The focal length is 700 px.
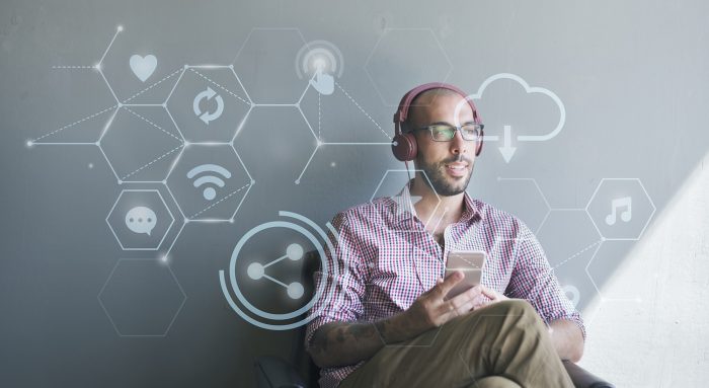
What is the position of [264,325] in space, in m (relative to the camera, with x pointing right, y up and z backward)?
(-0.19, -0.27, -1.44)

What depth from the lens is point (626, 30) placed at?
1.38m

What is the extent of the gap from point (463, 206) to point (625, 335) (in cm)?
41

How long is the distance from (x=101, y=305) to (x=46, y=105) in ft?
1.34

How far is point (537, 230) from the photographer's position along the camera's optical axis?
1.45m

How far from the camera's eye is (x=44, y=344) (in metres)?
1.39

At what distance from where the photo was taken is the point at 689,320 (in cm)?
137

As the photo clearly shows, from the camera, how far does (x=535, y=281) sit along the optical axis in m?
1.48

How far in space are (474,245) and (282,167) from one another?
44 centimetres

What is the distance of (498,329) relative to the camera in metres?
1.22

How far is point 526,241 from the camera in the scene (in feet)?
4.83

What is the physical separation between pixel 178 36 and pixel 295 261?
509 millimetres

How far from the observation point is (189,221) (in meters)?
1.39

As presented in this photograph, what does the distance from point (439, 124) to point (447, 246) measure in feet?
0.86

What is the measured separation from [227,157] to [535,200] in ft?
2.07

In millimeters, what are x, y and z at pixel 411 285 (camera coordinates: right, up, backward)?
(121, -192, -1467)

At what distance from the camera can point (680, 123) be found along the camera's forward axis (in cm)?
139

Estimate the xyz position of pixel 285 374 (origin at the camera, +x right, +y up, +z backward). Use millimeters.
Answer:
(-125, -325, -1252)
